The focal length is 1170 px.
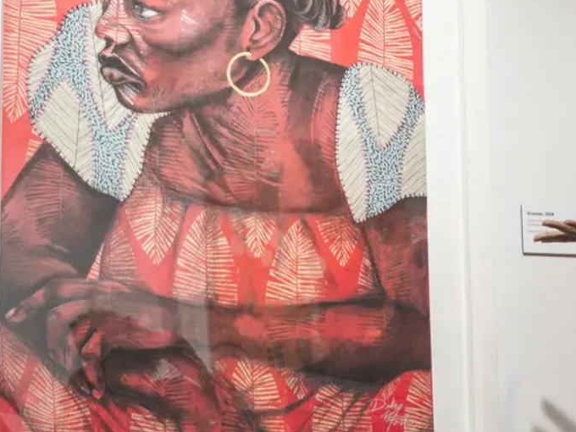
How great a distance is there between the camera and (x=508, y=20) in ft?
5.63

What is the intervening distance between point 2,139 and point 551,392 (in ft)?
2.64

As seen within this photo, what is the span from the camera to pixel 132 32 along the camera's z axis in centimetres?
154

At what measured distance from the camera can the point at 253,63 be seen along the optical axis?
5.15 feet

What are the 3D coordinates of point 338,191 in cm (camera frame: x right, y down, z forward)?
(7, -3, 158)

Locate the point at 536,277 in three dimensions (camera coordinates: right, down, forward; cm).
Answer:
(36, 9, 166)

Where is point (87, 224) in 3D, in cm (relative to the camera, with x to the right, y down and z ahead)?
(-24, 1, 148)

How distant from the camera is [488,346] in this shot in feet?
5.15

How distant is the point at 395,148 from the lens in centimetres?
161

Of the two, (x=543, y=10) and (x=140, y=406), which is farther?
(x=543, y=10)

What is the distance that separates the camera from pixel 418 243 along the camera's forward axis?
1.59 metres

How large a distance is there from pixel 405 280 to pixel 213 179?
0.94 ft

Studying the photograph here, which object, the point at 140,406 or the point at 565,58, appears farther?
the point at 565,58

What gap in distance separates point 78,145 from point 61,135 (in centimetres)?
2

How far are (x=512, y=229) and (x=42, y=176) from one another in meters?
0.64

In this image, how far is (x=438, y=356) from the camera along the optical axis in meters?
1.57

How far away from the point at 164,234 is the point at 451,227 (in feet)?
1.28

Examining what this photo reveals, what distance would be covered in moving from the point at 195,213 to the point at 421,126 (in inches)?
13.3

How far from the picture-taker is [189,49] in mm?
1549

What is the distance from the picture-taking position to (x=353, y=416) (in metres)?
1.53
